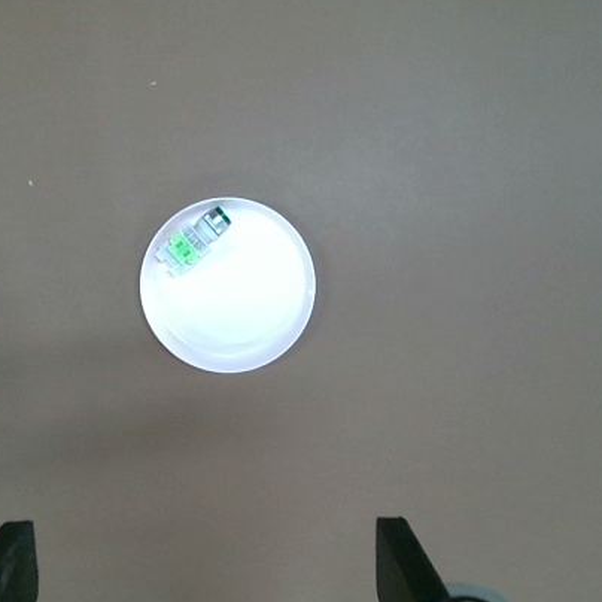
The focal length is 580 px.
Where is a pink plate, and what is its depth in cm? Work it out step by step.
Location: (265, 319)
Edges: (166, 347), (290, 222)
Span in the image = √((290 - 166)² + (347 - 222)²) = 176 px
Physical span ≈ 18.7 cm
Depth = focal length × physical span / span in the image = 580 × 18.7 / 176 = 61.6 cm
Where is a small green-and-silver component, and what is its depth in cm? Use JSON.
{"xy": [191, 239], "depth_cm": 59.1}
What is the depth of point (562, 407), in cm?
63.4
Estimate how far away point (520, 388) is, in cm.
63.2
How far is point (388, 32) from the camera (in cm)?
59.2
